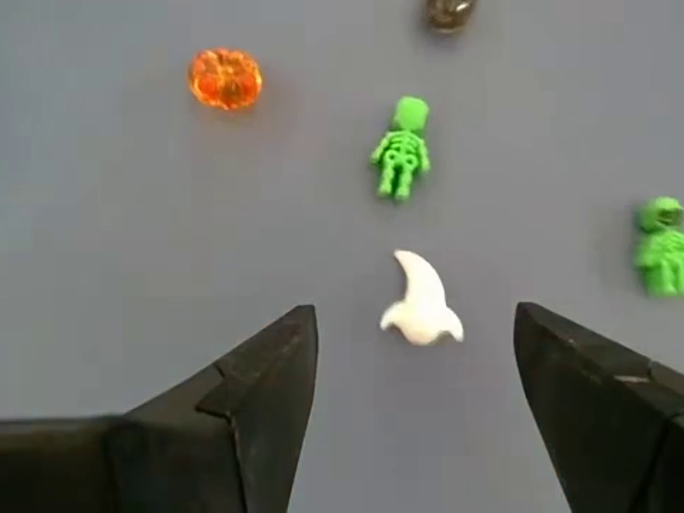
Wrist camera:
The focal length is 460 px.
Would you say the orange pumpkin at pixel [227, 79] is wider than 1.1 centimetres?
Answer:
Yep.
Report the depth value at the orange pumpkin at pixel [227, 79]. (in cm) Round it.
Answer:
15
